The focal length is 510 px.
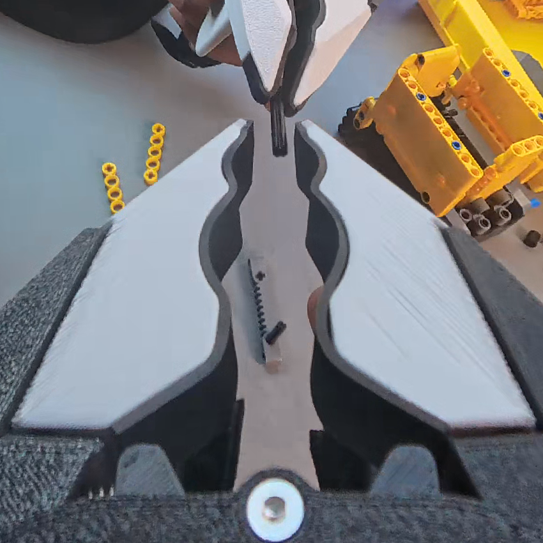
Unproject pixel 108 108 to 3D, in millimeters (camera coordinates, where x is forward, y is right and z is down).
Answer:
(295, -96, -98)

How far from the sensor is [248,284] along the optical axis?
27.6cm

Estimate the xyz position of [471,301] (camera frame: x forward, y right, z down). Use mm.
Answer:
(82, 31, 4)

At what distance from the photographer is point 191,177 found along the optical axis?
10.7cm

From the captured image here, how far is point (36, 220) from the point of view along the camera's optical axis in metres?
0.264

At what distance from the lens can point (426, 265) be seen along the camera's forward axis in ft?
0.288

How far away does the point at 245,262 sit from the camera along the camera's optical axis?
0.279 metres

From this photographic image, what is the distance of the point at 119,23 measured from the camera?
310 millimetres

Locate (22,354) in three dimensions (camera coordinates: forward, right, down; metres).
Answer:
(0.075, -0.034, 0.010)

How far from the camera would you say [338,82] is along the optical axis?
341mm

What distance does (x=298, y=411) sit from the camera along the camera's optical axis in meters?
0.258

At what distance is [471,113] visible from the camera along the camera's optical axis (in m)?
0.302
